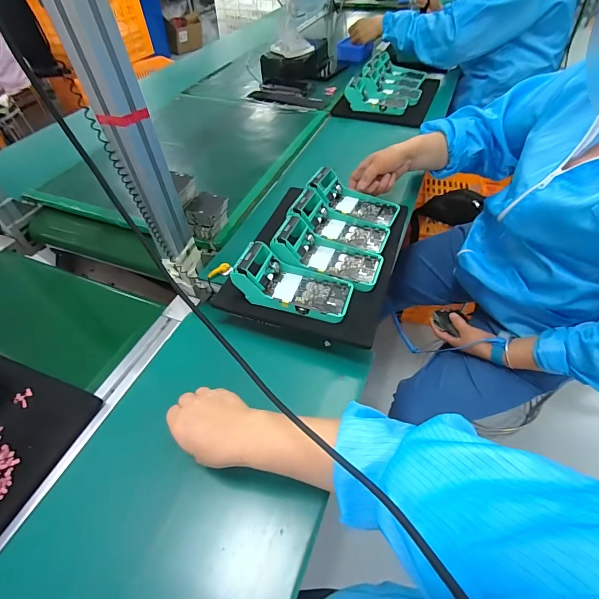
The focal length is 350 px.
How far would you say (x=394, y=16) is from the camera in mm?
1025

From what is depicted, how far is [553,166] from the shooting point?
20.97 inches

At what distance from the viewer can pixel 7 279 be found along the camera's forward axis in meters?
0.701

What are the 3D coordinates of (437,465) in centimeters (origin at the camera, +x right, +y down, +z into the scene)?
(11.3, 13.5, 28.2)

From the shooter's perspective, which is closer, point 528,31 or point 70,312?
point 70,312

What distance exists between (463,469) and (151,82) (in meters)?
1.926

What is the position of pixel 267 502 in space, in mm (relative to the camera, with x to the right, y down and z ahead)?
(-36, 228, 388)

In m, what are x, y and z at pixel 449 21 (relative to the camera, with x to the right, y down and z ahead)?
(0.422, -0.782, 0.973)

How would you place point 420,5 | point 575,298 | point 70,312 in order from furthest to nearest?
point 420,5, point 70,312, point 575,298

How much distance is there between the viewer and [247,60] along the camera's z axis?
121.5 centimetres

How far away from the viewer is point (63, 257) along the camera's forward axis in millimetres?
796

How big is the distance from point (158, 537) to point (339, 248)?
459mm

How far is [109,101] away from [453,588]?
18.85 inches

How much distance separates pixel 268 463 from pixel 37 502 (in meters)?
0.276

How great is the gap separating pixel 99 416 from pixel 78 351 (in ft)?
1.553

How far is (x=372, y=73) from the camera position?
97.5 cm

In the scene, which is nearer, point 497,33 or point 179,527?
point 179,527

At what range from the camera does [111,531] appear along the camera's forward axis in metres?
0.383

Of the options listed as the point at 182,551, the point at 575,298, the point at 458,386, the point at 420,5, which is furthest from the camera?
the point at 420,5

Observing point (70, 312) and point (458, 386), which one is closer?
point (458, 386)

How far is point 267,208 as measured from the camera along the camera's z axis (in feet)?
2.270

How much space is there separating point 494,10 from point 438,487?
1.275 metres

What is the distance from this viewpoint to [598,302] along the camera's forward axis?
0.560 meters
